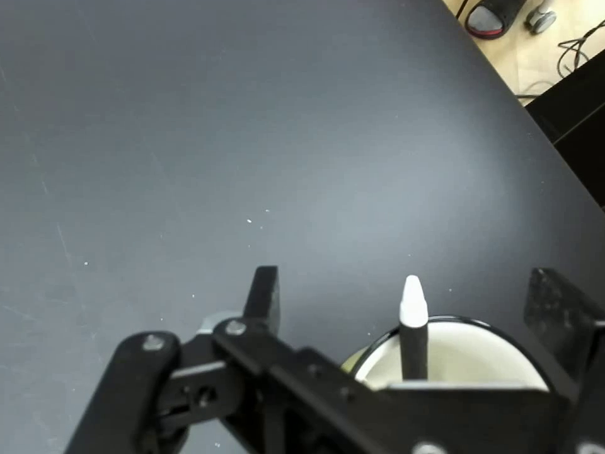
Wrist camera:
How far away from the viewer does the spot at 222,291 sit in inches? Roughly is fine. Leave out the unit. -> 11
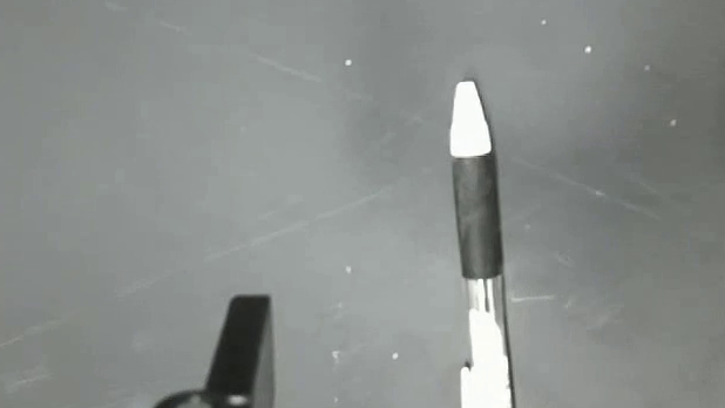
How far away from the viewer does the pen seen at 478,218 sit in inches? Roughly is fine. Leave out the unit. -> 10
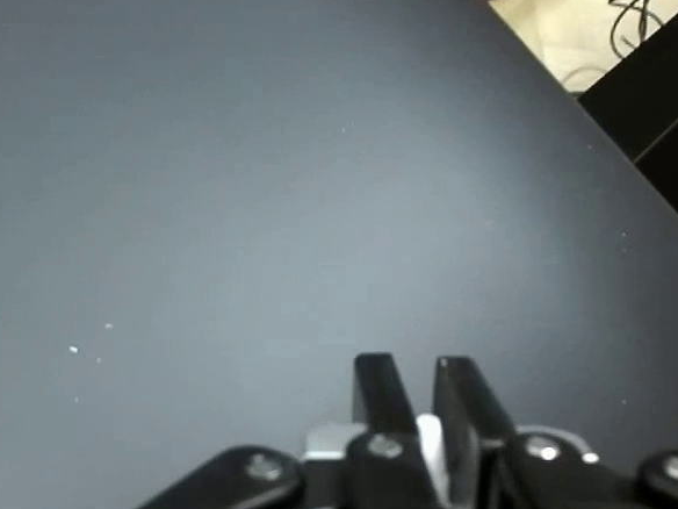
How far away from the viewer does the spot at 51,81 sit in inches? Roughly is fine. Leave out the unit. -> 12
